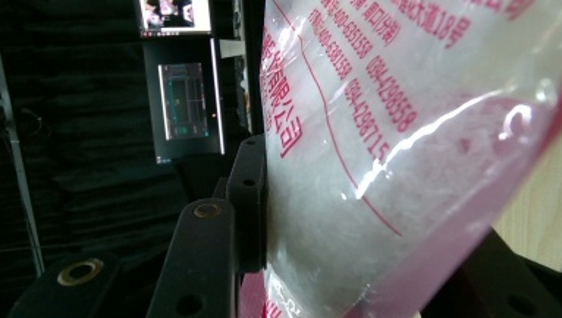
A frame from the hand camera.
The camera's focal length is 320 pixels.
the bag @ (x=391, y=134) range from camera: 0.06 meters.
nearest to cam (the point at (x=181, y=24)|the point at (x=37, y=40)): The point at (x=181, y=24).
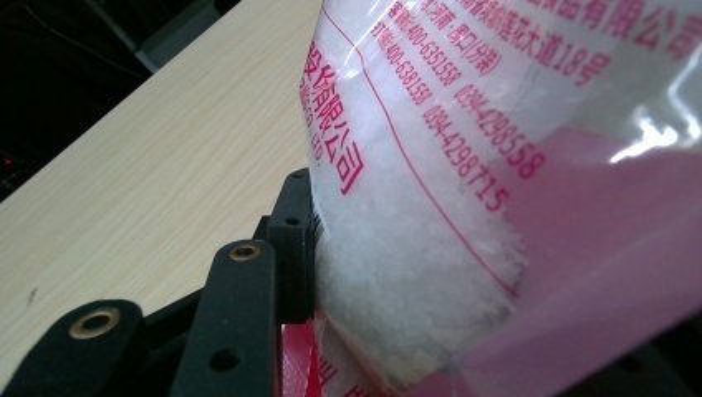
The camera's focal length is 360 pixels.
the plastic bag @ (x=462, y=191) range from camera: 0.06 meters.
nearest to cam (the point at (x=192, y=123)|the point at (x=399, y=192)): The point at (x=399, y=192).
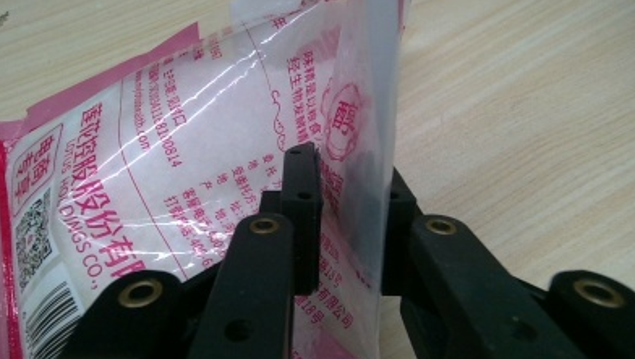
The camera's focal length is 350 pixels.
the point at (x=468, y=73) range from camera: 0.15 meters.
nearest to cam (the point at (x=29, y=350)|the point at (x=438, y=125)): The point at (x=29, y=350).
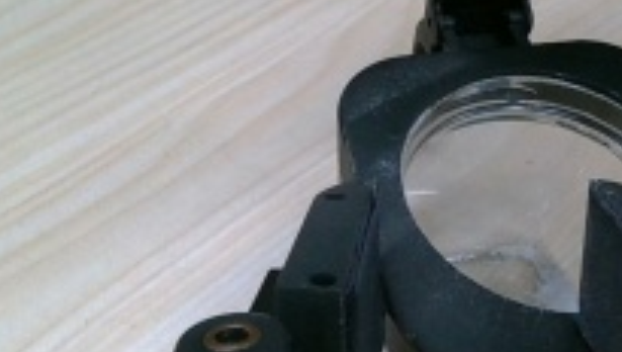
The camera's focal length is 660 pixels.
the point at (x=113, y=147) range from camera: 0.24 meters.
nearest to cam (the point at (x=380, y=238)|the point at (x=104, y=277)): The point at (x=380, y=238).
